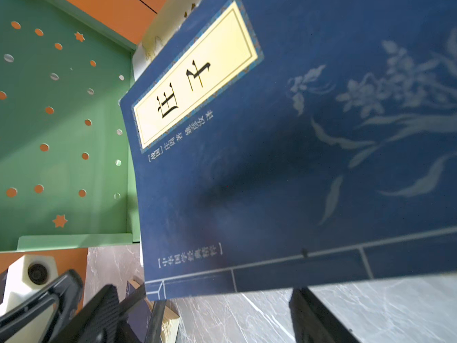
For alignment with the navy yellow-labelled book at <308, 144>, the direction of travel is right.
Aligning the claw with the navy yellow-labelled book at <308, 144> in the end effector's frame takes 0.039 m to the right and 0.056 m up.
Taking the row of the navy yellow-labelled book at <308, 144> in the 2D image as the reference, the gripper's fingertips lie below it.
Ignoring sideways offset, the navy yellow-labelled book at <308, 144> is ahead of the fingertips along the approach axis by 0.020 m.
